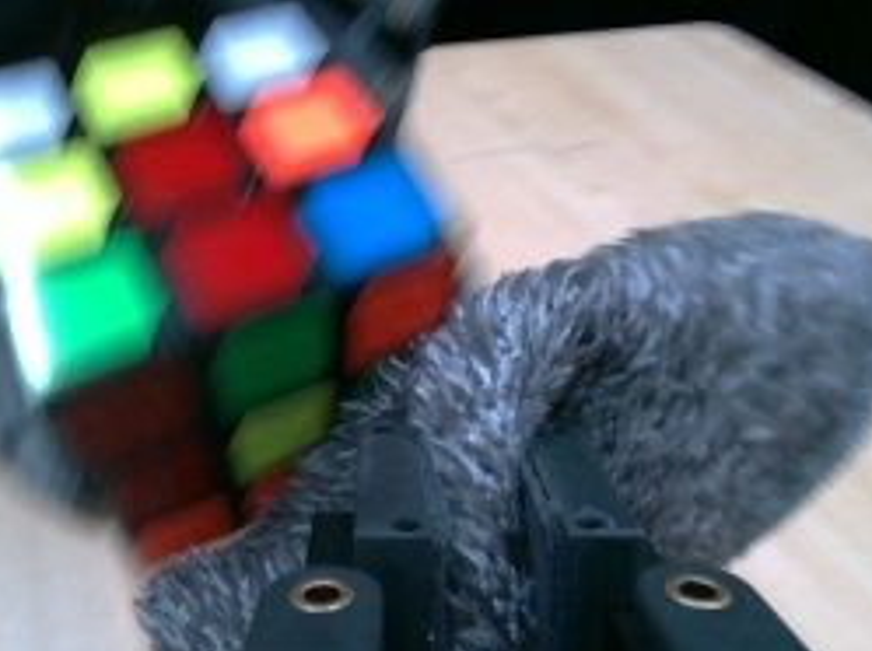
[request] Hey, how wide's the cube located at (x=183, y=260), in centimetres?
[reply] 1.7cm
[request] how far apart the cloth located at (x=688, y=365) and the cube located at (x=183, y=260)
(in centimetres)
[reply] 6.6cm
